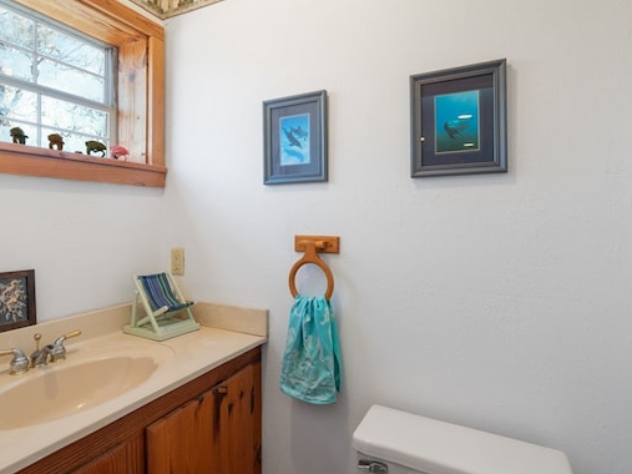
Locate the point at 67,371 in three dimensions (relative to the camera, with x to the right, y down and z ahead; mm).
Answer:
(-785, 424, 1102)

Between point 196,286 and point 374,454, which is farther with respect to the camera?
point 196,286

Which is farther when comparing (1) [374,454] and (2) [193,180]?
(2) [193,180]

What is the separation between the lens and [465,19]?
3.34 ft

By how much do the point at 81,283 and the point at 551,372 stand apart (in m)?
1.57

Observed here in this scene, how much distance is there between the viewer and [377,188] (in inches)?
45.2

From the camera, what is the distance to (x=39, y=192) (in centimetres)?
117

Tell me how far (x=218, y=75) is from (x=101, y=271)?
36.0 inches

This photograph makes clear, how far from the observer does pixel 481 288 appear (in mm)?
1025

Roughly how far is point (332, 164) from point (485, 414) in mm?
913

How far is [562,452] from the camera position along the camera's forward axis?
93 cm

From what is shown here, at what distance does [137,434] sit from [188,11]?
1.59m

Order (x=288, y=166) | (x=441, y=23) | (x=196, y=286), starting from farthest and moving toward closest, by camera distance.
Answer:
1. (x=196, y=286)
2. (x=288, y=166)
3. (x=441, y=23)

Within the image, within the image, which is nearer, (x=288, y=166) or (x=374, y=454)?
(x=374, y=454)

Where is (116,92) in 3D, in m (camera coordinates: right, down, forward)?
(-0.91, -0.66, 1.57)

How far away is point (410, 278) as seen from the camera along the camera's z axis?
3.65 ft

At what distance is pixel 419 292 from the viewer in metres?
1.10

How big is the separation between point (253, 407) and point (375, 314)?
607 millimetres

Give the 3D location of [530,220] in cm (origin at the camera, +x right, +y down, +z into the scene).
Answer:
(59, -5, 96)

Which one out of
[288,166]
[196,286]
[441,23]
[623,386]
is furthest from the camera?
[196,286]

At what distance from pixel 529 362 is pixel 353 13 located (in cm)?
121

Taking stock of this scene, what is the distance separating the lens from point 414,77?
3.50 feet

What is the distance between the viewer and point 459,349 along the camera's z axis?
106 cm
